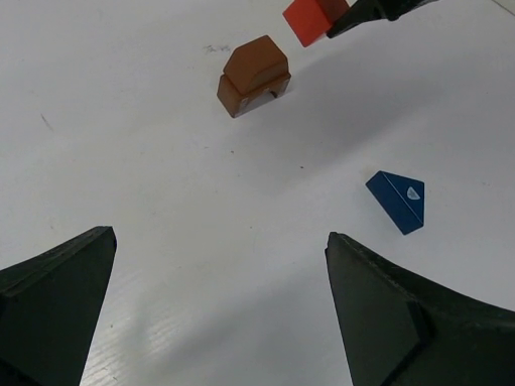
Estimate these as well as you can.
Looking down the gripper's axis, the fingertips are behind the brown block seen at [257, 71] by 19.9 centimeters.
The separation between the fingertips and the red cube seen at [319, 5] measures 18.8 centimeters.
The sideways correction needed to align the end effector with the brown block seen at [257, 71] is 2.4 centimeters right.
